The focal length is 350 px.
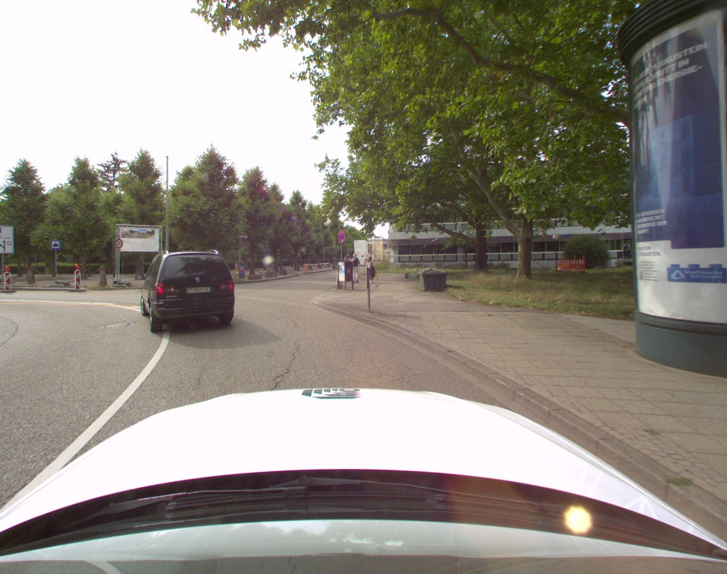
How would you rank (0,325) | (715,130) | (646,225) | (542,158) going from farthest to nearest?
(0,325)
(542,158)
(646,225)
(715,130)

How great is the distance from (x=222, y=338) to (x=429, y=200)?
932 inches

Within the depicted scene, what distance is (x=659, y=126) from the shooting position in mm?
4591

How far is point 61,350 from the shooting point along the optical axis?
581cm

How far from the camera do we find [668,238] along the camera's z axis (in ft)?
15.3

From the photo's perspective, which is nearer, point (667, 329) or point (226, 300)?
point (667, 329)

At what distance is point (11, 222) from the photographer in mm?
27632

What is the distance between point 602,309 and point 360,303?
5.74 m

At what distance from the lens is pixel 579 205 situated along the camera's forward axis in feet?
20.3

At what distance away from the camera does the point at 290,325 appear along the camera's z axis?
7.83 meters

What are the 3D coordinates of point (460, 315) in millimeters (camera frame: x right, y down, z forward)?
(2115, 595, 8302)

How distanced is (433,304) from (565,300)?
377 cm

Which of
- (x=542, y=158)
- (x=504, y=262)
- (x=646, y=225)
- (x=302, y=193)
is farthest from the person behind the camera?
(x=302, y=193)

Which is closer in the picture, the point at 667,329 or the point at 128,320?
the point at 667,329

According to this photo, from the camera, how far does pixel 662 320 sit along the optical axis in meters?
4.74

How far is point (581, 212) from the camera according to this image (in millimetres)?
6050

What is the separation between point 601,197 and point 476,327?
2.87 metres

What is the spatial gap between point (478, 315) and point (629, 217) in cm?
346

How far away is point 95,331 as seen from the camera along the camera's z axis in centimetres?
754

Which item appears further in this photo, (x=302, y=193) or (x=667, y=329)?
(x=302, y=193)

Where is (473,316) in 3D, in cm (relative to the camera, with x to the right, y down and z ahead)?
(230, 61, 805)

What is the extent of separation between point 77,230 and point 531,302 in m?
33.5

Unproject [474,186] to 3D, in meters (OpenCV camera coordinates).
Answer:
(7.07, -6.53, 23.48)
